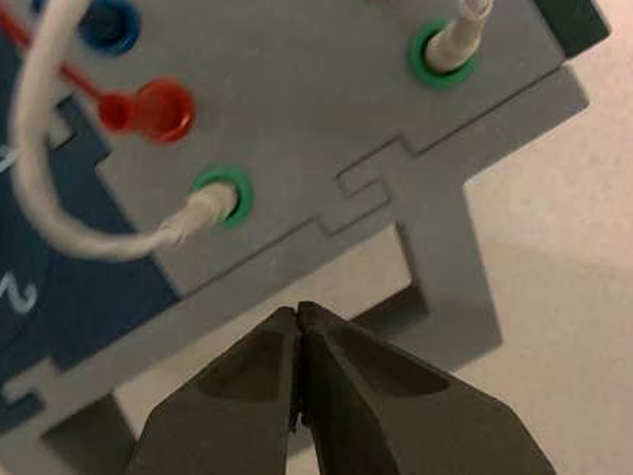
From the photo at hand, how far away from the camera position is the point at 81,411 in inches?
6.49

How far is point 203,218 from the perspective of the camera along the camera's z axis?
0.117 m

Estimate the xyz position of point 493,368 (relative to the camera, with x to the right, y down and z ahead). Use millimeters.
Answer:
(63, 47, 229)

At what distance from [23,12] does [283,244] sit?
80 mm

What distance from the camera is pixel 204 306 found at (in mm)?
145

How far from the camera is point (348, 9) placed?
13.2 cm

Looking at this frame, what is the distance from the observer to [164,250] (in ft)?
0.466

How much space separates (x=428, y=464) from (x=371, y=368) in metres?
0.029

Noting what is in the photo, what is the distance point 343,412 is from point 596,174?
159 millimetres

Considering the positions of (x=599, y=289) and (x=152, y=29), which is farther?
(x=599, y=289)

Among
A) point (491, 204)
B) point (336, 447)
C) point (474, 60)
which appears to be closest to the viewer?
point (336, 447)

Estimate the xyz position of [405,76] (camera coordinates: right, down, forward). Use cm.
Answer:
(1.9, -3.5, 13.4)

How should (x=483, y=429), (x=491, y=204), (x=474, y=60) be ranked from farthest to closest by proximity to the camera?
(x=491, y=204) → (x=474, y=60) → (x=483, y=429)

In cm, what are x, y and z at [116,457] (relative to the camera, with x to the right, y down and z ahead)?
(-5.4, 6.0, 16.2)

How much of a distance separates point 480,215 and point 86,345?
141 millimetres

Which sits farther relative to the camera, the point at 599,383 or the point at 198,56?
the point at 599,383

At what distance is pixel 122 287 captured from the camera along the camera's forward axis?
144 mm

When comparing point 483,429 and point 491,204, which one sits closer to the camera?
point 483,429

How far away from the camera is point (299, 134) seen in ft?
0.448

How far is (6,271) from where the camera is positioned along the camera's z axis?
0.473 feet

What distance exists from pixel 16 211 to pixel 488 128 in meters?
0.111

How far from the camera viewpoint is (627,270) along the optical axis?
225mm

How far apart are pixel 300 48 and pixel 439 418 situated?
3.33 inches
